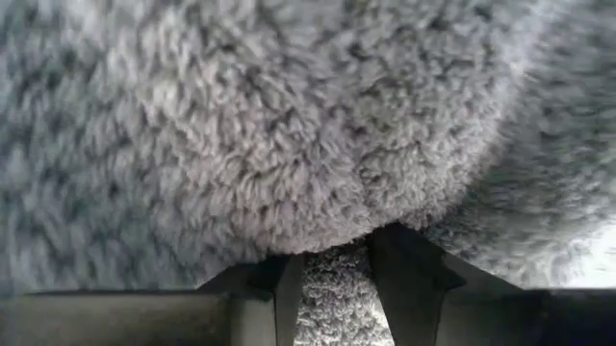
(1) In the image from the wrist camera, what shift lines the gripper up on the towel at (332, 288)? No need to be exact. Answer in a sentence.
Solution: It needs 0 centimeters left and 1 centimeter down.
